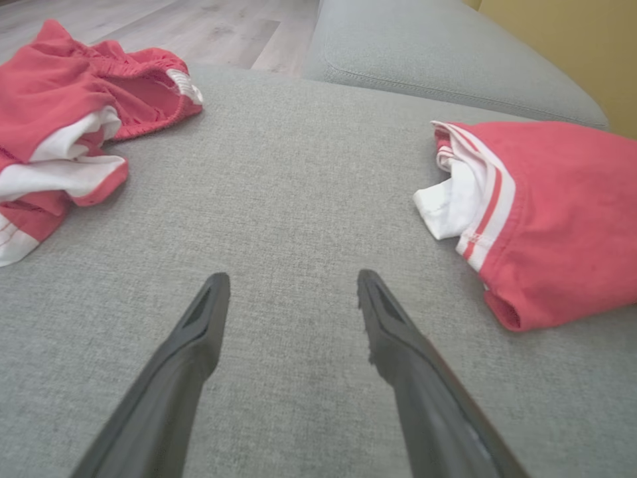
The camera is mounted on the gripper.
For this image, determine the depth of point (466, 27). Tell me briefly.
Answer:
About 0.776 m.
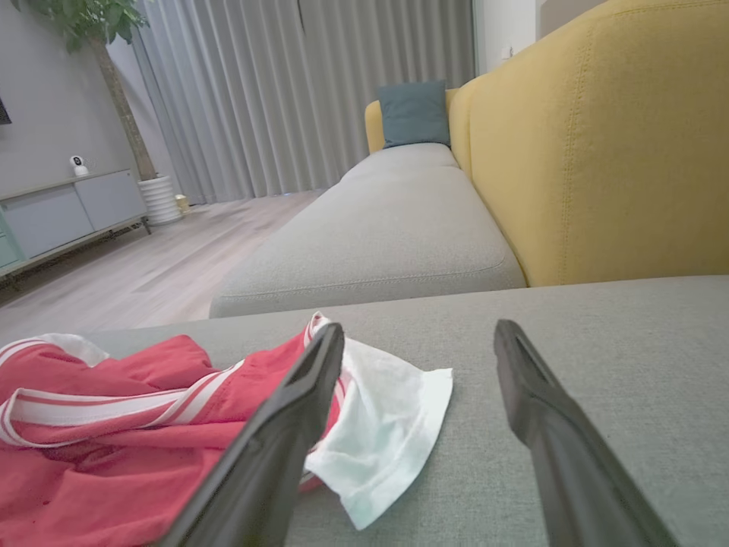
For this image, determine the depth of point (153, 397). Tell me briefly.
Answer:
About 0.264 m.
